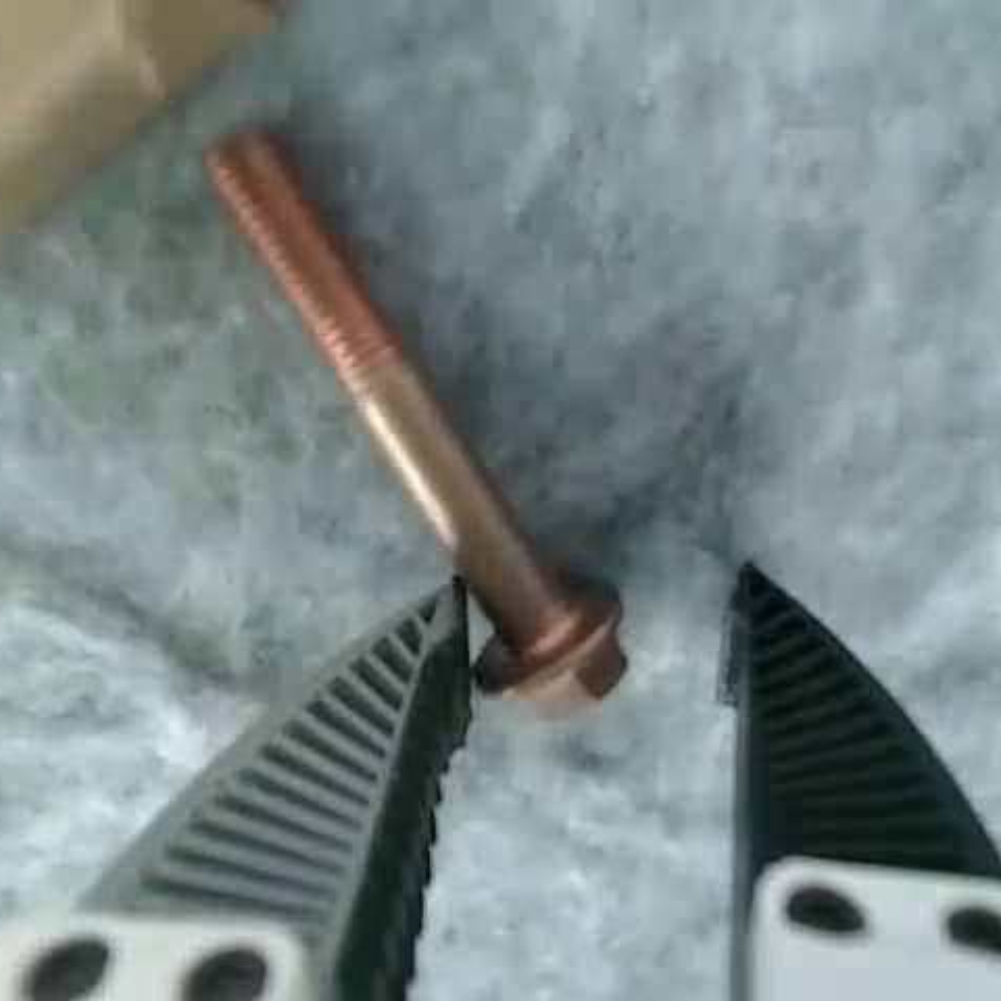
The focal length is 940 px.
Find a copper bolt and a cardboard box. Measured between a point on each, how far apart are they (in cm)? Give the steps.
Copper bolt: pixel (405, 428), depth ≈ 10.8 cm
Cardboard box: pixel (7, 86), depth ≈ 9.1 cm
Gap in the image plane ≈ 4.8 cm
Depth gap = 10.8 - 9.1 = 1.7 cm
Straight-line distance = sqrt(gap in the image plane^2 + depth gap^2) = sqrt(4.8^2 + 1.7^2) = 5.1 cm
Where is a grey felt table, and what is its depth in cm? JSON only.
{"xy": [945, 313], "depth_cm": 10.8}
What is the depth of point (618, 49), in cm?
9.7
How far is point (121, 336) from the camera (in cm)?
11.0
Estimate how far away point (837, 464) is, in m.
0.116
